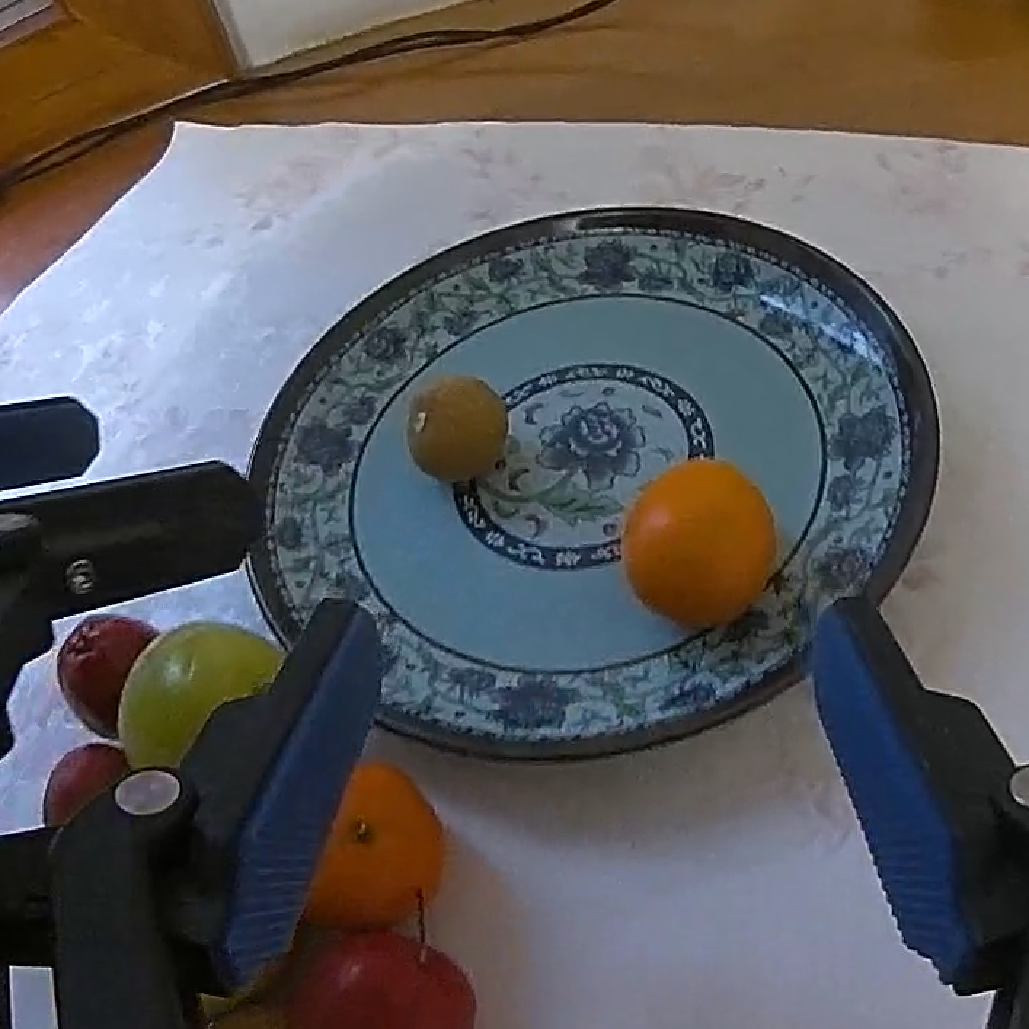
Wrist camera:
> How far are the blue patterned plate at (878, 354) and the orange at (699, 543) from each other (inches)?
3
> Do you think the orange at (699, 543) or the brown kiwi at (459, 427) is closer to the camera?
orange
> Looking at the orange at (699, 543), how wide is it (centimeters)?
3
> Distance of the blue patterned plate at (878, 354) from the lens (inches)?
9
